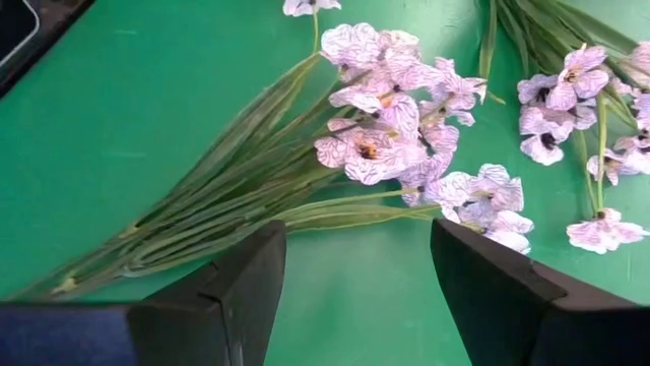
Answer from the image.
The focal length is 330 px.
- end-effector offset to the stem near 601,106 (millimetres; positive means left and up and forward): (-151, 29, 98)
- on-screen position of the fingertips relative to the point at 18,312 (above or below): above
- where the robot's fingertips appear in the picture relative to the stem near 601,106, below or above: below
